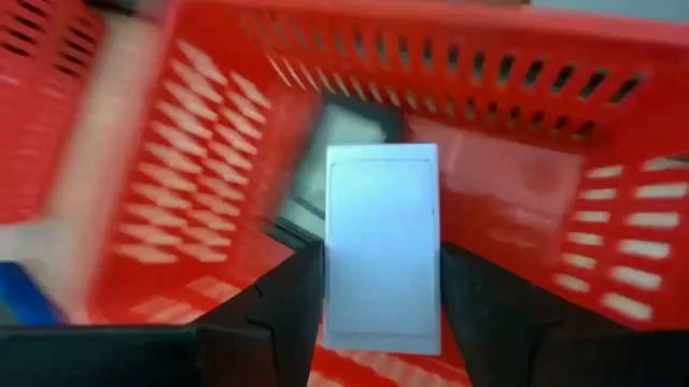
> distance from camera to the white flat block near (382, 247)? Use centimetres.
10.4 cm
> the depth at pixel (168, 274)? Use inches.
5.1 in
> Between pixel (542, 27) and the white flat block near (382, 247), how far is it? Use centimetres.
6.8 cm
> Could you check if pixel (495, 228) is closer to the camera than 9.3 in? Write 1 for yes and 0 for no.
1
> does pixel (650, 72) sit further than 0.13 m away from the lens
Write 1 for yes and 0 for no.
0
